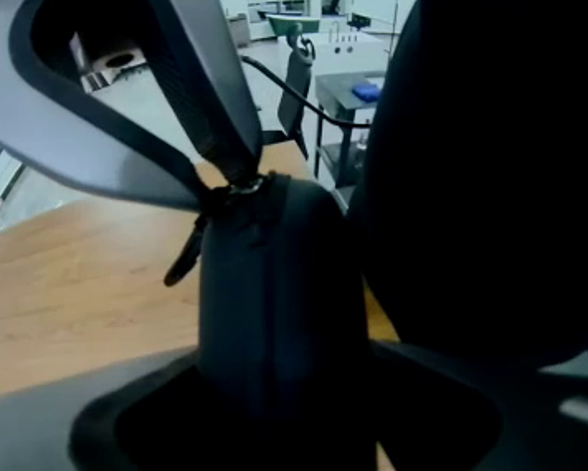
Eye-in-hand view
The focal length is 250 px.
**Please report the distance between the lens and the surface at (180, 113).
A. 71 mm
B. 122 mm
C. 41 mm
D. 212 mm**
A.

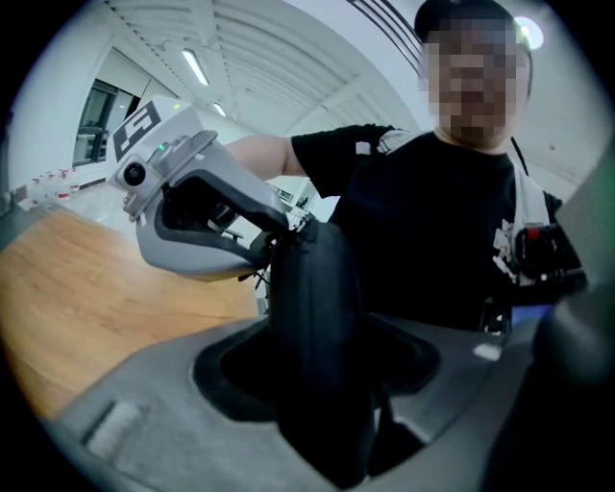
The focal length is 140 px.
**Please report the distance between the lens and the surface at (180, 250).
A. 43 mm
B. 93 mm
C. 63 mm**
C.

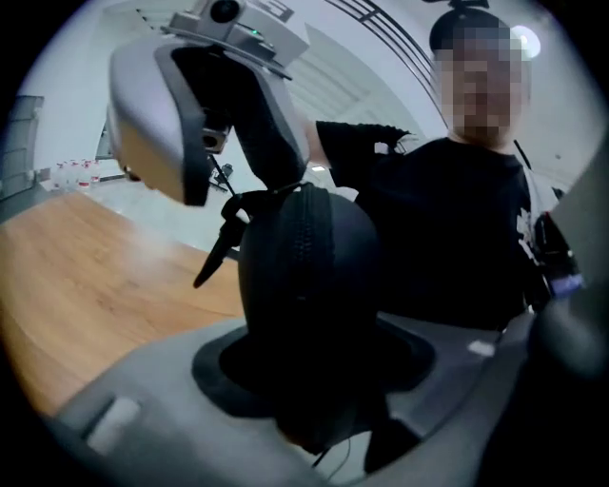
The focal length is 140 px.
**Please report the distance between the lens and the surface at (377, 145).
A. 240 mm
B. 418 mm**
A.

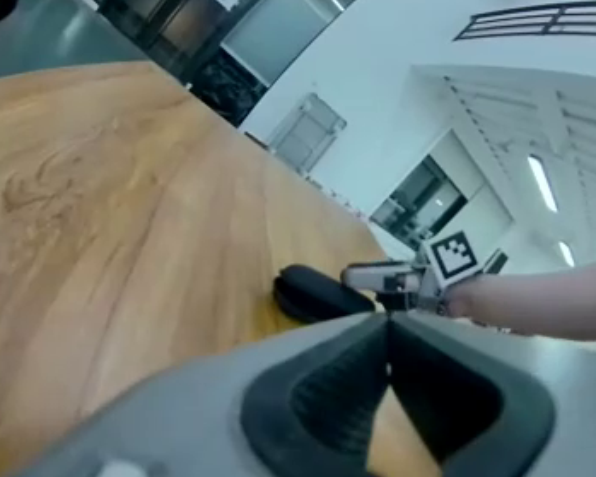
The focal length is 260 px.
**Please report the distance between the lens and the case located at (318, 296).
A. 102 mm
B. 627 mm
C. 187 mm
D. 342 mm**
D.

